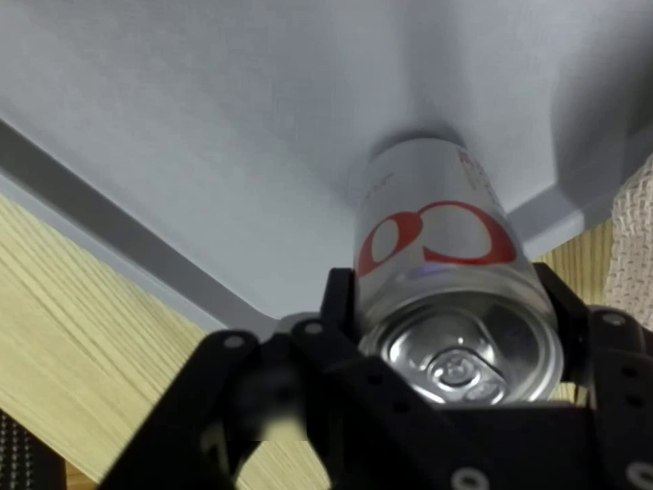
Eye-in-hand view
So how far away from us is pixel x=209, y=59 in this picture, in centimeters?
19.5 centimeters

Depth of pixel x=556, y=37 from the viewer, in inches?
7.2 inches

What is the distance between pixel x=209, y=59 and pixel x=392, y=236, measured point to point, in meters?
0.105 meters

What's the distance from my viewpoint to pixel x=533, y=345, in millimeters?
129 millimeters

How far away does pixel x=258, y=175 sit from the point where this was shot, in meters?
0.225 meters

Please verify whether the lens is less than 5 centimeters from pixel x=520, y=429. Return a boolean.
False

